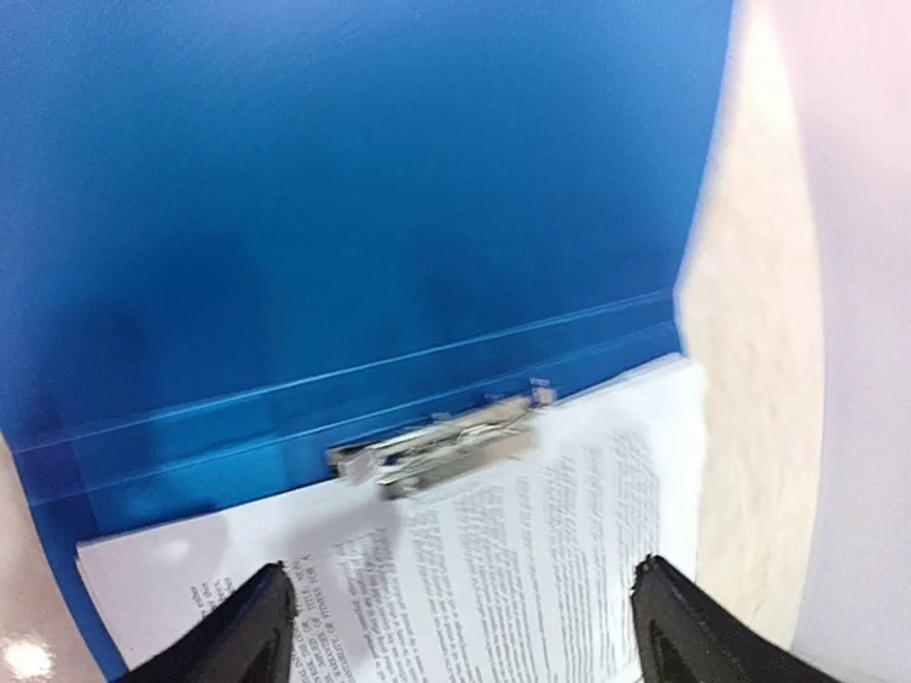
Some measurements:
- the files seen at x=570, y=541 horizontal offset from tool tip: right by 5 cm
- distance, fingertips to the metal spine clip seen at x=441, y=450: 9 cm
